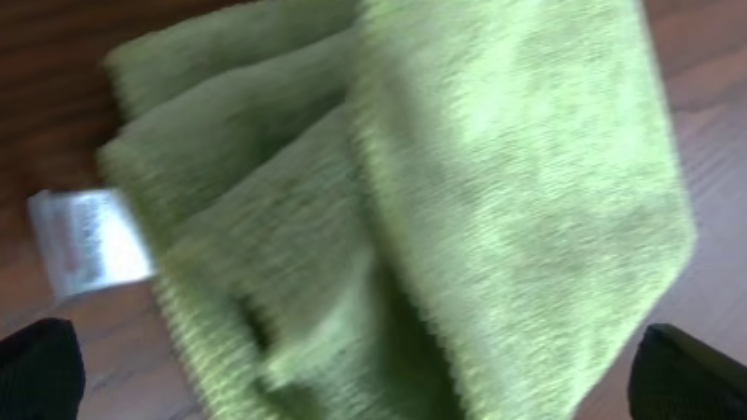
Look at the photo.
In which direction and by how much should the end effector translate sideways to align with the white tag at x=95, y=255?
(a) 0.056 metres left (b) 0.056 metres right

(a) 0.056 metres left

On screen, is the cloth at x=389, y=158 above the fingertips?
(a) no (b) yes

(b) yes

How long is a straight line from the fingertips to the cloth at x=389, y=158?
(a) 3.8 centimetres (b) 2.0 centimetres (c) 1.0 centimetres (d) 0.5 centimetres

(a) 3.8 centimetres

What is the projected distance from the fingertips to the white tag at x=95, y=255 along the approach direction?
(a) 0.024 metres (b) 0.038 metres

(b) 0.038 metres

